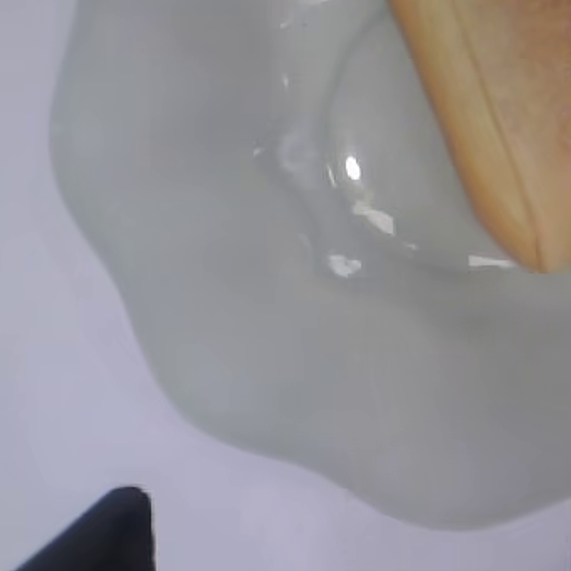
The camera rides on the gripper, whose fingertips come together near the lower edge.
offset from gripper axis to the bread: right: 1.6 in and up: 2.5 in
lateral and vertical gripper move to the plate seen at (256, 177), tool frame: left: 1.2 in and up: 1.0 in
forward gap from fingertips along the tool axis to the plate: 5.7 in
